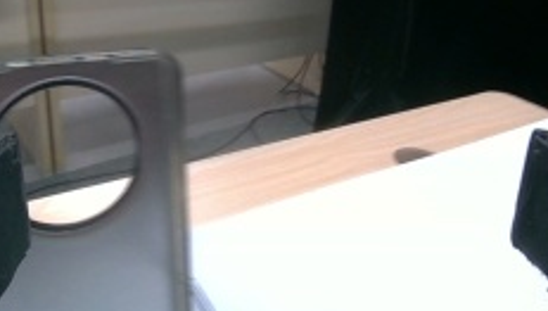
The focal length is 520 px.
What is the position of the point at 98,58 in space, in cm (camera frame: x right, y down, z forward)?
(-5.6, -3.1, 15.6)

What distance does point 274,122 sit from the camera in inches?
77.48

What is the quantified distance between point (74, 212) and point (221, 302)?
0.433 ft

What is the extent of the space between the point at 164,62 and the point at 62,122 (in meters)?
1.437

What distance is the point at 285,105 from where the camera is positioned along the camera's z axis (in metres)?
2.113

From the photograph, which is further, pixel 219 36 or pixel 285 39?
pixel 285 39

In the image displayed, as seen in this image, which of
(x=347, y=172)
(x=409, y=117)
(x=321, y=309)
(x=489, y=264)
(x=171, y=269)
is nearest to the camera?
(x=171, y=269)

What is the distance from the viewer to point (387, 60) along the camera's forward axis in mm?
1571

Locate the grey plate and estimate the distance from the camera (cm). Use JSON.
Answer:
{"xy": [69, 307], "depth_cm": 17.9}

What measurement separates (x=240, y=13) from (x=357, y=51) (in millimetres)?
427

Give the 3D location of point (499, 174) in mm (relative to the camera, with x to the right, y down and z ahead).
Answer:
(188, 15, 457)

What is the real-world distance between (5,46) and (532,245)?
1.368 meters

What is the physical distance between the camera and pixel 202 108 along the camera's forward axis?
1.988 metres

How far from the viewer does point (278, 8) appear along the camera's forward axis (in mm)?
1766

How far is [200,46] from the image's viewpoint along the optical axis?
163.3cm

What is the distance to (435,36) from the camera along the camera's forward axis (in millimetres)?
1575

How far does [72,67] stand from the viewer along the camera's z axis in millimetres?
152

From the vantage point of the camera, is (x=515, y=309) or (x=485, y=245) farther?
(x=485, y=245)
